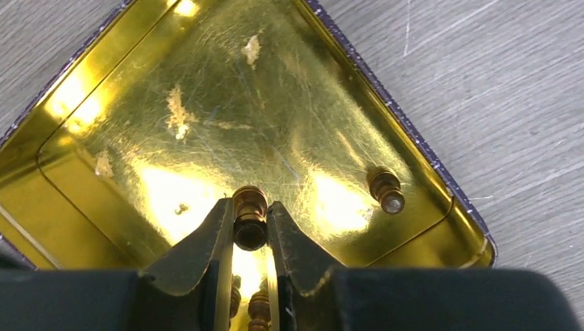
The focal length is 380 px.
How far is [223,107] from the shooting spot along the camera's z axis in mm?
190

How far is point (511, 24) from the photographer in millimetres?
175

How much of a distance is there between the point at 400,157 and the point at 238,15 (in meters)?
0.105

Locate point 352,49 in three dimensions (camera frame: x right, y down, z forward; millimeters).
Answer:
(28, -54, 179)

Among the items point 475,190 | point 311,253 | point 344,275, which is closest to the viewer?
point 344,275

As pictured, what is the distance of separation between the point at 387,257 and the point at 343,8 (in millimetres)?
132

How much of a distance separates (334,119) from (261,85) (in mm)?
40

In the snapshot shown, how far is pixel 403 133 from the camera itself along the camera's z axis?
0.191 meters

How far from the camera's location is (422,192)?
0.657 ft

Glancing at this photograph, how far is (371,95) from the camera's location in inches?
7.32

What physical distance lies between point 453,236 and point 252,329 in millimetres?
117

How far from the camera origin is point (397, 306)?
33mm

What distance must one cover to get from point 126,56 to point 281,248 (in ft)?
0.471

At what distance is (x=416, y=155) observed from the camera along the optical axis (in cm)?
19.4

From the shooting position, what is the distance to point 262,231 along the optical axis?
0.437 feet

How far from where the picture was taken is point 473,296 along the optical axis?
34 mm

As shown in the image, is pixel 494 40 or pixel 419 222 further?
pixel 419 222

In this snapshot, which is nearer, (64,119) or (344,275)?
(344,275)

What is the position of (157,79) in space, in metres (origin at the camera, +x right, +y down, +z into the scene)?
(-0.069, -0.044, 0.187)

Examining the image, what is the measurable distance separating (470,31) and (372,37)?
4.3 centimetres

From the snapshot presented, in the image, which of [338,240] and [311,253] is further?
[338,240]

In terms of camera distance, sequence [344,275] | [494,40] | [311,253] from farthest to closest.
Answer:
1. [494,40]
2. [311,253]
3. [344,275]

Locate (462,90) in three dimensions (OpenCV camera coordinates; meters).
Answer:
(0.080, -0.035, 0.185)
